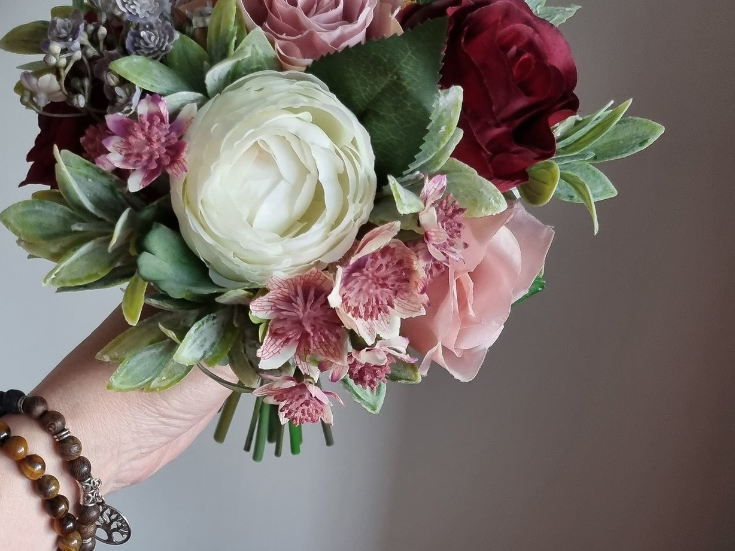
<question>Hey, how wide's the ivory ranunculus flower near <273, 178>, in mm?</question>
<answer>68 millimetres.</answer>
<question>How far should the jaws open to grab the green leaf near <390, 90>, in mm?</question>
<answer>44 millimetres.</answer>
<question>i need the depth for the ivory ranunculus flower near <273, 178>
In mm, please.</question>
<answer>306 millimetres.</answer>
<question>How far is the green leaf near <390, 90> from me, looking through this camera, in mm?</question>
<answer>310 millimetres.</answer>
